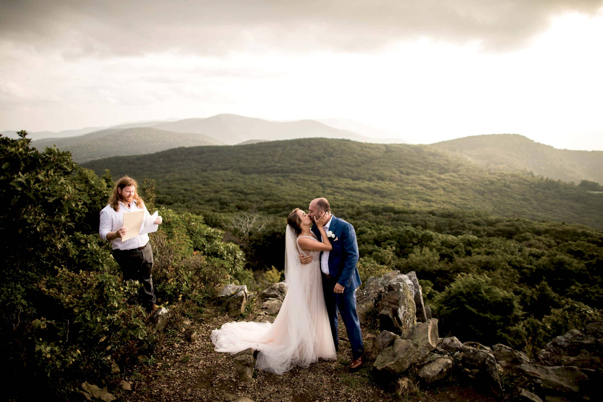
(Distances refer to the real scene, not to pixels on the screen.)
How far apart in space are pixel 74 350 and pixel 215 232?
302 inches

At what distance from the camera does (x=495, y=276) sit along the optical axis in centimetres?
1080

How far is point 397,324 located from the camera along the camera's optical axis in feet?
16.9

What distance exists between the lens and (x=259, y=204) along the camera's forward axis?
128 feet

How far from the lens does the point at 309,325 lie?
427 centimetres

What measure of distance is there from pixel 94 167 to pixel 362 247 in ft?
241

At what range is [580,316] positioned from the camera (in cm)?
653

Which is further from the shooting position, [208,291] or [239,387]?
[208,291]

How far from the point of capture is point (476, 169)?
258 ft

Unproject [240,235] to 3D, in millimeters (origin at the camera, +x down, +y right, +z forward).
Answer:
(2341, -4210, 20750)

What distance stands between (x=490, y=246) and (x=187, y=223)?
596 inches

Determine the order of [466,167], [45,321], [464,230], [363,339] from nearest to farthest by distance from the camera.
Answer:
[45,321], [363,339], [464,230], [466,167]

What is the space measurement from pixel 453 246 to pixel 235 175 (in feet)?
177

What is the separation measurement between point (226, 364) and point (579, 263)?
535 inches

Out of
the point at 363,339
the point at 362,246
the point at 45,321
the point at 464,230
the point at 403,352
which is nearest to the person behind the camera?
the point at 45,321

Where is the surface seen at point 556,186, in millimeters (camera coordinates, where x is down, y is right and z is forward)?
(-3097, 54484, 64500)

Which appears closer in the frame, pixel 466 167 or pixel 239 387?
pixel 239 387

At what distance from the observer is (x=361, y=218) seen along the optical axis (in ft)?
101

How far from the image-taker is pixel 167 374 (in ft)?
12.3

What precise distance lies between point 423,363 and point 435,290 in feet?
26.9

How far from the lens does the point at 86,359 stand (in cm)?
321

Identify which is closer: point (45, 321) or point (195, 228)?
point (45, 321)

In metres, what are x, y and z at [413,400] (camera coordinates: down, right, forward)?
(2.35, 1.32, 3.55)
